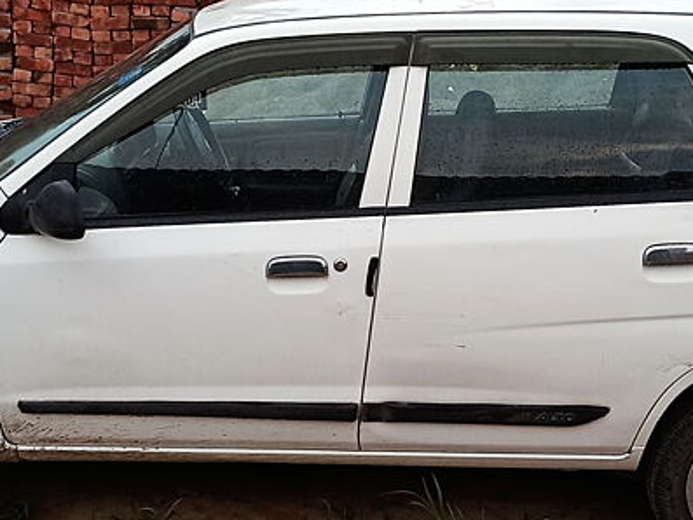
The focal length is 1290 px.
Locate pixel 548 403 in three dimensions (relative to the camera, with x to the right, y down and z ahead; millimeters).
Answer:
(633, 450, 3998)

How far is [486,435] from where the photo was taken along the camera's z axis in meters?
4.05

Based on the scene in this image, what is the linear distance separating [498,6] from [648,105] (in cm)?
57

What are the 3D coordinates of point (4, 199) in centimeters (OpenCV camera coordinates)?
(-104, -18, 394)

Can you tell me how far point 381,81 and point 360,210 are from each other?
0.41m

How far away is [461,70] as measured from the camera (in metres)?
3.99

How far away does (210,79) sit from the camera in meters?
3.99

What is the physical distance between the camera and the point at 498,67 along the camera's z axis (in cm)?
399

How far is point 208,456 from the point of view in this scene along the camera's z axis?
4134mm

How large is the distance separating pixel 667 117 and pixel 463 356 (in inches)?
38.2

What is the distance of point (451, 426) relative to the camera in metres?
4.04

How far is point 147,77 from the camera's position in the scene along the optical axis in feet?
13.1

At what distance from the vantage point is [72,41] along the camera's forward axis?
28.4 feet

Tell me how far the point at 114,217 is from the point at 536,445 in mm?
1506

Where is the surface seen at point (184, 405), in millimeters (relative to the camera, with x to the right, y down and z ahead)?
(-507, 456, 4021)

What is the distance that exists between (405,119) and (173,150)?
72 centimetres

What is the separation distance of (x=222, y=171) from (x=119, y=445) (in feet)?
3.10

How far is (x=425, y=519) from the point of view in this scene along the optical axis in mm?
4510
